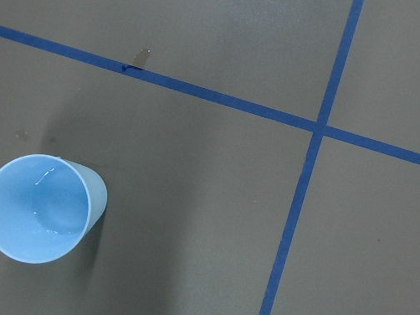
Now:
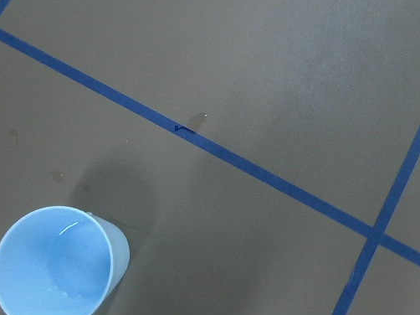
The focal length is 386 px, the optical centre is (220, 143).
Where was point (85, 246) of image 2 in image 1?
[64, 190]
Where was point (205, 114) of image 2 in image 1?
[148, 50]
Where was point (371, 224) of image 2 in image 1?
[315, 120]
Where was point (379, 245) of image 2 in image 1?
[324, 136]
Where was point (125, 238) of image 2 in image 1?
[99, 176]
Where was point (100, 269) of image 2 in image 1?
[83, 207]
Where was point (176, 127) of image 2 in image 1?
[124, 67]
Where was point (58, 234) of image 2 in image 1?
[37, 183]
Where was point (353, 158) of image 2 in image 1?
[290, 65]
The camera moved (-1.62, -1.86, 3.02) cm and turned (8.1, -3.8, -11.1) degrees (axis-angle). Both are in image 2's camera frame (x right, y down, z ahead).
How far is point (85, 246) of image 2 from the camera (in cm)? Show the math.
Same point in image 1: (64, 190)
Lens distortion: small
With the camera's turn undone = (64, 190) rotated by (-8.1, 3.8, 11.1) degrees = (79, 216)
Disparity in y = 216 - 246 = -30 px
Pixels from centre = 216 - 143 = 73 px
Depth = (focal length · move down - pixels from centre · move ahead) / disparity = (386 · (-1.86) - 73 · 3.02) / (-30) = (-717.96 - 220.46) / (-30) = -938.42 / (-30) = 31.3 cm
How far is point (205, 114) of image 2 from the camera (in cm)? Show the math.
Same point in image 1: (148, 50)
Lens distortion: small
With the camera's turn undone = (148, 50) rotated by (-8.1, 3.8, 11.1) degrees = (189, 97)
Disparity in y = 97 - 114 = -17 px
Pixels from centre = 97 - 143 = -46 px
Depth = (focal length · move down - pixels from centre · move ahead) / disparity = (386 · (-1.86) - (-46) · 3.02) / (-17) = (-717.96 - (-138.92)) / (-17) = -579.04 / (-17) = 34.1 cm
